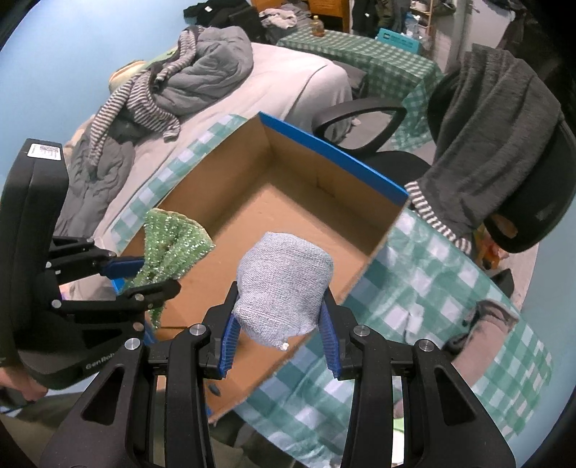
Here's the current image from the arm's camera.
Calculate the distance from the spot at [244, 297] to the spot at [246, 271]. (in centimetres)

Roughly 1.4 cm in a straight line.

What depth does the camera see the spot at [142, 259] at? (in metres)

About 0.167 m.

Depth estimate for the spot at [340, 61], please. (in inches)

Roughly 44.3 in from the viewpoint.

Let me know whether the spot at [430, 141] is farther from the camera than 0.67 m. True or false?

true

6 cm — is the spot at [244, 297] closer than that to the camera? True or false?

false

